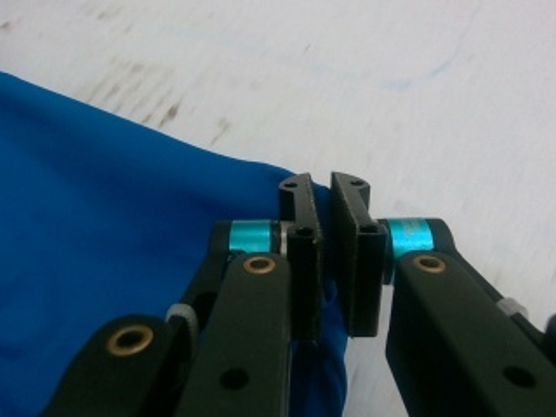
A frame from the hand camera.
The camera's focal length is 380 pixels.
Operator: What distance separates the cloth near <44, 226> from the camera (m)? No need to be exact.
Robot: 0.16 meters
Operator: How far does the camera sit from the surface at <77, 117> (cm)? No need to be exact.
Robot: 18 centimeters
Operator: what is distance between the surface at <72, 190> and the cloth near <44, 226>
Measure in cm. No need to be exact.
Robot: 2 centimeters
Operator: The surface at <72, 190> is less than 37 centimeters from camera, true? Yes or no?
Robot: Yes
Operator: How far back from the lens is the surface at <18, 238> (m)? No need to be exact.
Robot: 0.16 meters
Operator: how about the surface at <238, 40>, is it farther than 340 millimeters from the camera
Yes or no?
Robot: No
